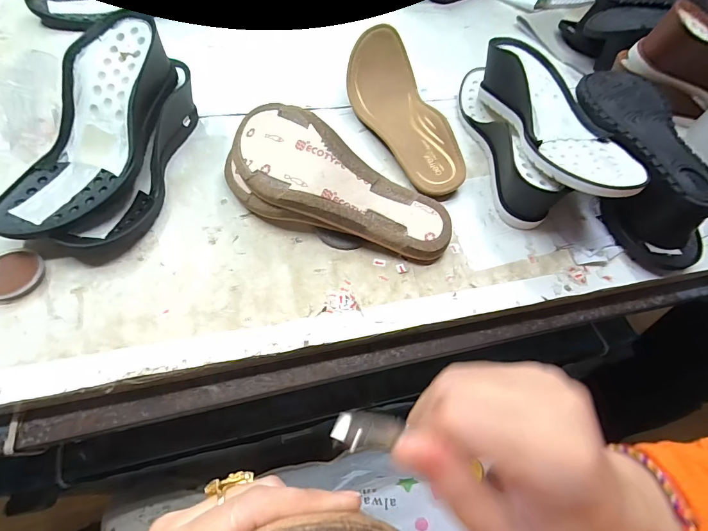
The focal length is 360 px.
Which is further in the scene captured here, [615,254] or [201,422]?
[201,422]

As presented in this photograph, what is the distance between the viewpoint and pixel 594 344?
0.571 meters

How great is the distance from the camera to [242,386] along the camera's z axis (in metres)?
0.301

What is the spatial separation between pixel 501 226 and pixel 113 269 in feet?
1.187

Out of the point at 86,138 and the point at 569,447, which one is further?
the point at 86,138

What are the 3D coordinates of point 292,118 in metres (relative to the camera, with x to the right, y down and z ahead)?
(-0.056, -0.133, 0.324)

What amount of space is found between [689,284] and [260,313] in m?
0.446

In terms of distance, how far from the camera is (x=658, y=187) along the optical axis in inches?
12.96

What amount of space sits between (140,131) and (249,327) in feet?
0.678

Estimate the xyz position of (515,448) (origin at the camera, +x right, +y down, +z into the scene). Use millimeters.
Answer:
(57, 65, 127)

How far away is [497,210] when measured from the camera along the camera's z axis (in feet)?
1.223

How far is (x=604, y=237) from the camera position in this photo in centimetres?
36.3

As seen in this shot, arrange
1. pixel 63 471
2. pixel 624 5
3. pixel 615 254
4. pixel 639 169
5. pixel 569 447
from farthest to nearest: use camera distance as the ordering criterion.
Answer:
pixel 624 5, pixel 63 471, pixel 615 254, pixel 639 169, pixel 569 447

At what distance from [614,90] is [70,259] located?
560mm

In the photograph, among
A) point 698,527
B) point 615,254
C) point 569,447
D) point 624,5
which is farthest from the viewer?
point 624,5

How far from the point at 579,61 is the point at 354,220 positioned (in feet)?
1.590

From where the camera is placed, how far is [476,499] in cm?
13.5

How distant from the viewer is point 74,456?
1.389ft

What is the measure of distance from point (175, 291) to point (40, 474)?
0.333 meters

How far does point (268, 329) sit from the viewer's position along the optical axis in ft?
0.954

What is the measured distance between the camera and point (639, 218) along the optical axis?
353 millimetres

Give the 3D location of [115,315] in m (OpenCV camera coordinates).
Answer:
(-0.189, 0.040, 0.286)

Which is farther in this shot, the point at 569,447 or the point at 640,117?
the point at 640,117
